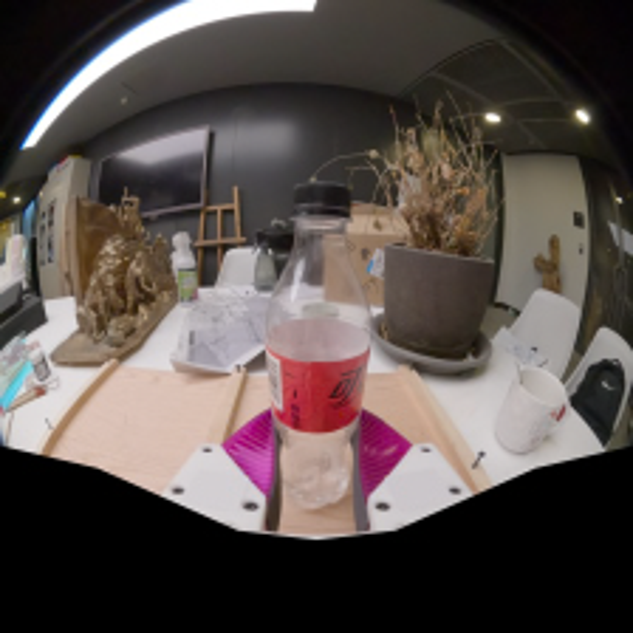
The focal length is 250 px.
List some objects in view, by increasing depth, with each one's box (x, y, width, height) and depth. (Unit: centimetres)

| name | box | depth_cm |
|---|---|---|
| wooden tray | [40, 359, 449, 175] | 22.9 |
| gray plant pot | [384, 243, 111, 116] | 35.7 |
| gray plant saucer | [370, 314, 122, 62] | 40.8 |
| white chair | [215, 246, 42, 39] | 128.0 |

